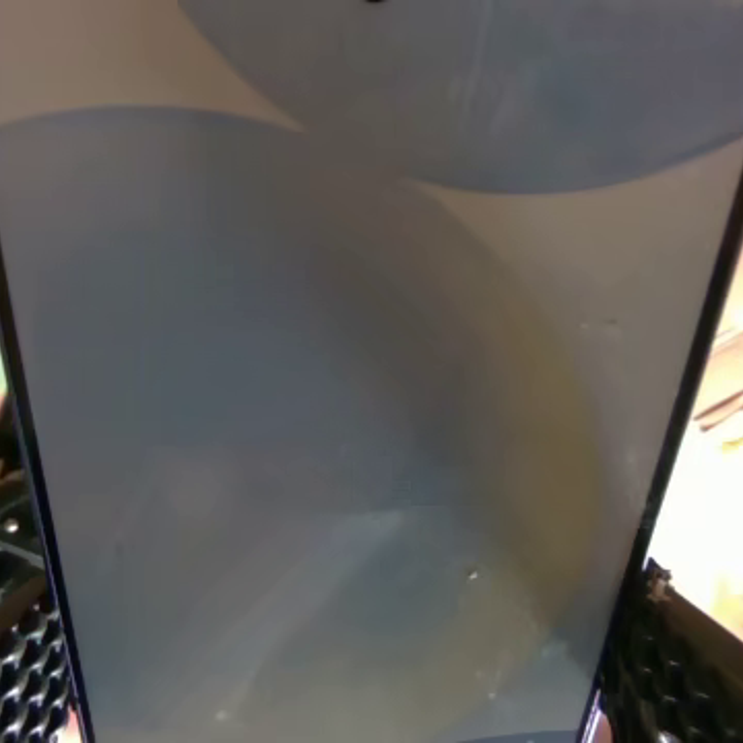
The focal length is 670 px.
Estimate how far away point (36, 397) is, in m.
0.072
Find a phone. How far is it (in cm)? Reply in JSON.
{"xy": [362, 217], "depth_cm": 6.4}
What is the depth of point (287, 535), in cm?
7.9
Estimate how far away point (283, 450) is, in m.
0.074
